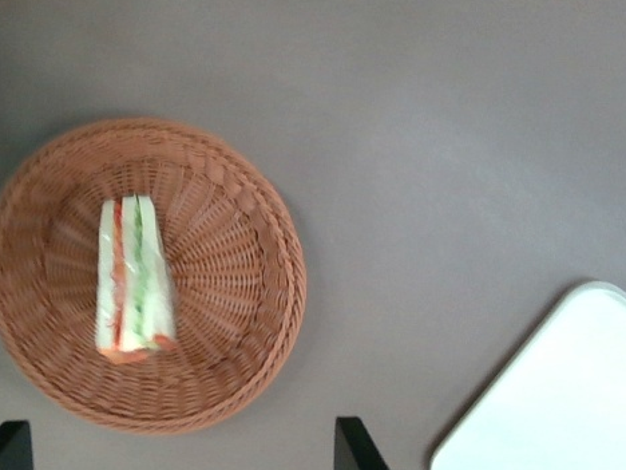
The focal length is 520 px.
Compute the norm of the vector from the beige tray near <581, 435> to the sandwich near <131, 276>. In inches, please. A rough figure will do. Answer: Around 19 inches
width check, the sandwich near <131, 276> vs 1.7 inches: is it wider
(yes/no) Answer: Yes
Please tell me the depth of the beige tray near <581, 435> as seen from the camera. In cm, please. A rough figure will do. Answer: Around 52 centimetres
